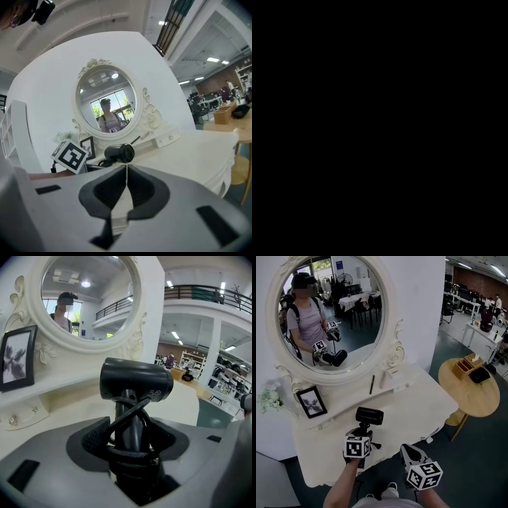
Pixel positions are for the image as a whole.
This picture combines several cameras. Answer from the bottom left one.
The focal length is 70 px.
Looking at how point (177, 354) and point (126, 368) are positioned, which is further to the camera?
point (177, 354)

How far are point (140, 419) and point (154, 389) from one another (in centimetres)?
5.6

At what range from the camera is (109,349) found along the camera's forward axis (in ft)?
1.020

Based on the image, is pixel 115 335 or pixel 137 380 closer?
pixel 137 380

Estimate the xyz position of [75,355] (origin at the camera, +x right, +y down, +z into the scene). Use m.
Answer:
(-0.180, -0.095, 0.228)

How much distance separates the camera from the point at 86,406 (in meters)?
0.208

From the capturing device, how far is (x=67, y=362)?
0.710ft

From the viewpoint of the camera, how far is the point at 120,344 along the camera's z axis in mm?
342

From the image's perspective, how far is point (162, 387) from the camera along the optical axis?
0.404ft

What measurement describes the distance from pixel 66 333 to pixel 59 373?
136 millimetres

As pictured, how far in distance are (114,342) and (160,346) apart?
194.17 inches

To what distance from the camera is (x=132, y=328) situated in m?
0.343

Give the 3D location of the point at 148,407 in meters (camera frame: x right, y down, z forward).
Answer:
(0.077, 0.086, 0.239)

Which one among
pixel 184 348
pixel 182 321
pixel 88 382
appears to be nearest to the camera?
pixel 88 382

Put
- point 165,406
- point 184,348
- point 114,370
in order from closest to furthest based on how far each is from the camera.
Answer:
point 114,370 < point 165,406 < point 184,348

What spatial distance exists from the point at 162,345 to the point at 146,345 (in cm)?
465.3

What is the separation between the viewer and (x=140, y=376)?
11.8 cm

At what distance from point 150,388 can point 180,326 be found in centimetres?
419.9

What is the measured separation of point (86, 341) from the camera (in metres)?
0.231

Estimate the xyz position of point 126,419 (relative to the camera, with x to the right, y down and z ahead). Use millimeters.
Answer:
(0, 48, 90)

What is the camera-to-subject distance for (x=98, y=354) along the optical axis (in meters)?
0.291

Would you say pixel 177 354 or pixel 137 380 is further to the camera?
pixel 177 354

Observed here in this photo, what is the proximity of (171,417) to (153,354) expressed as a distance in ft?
2.099
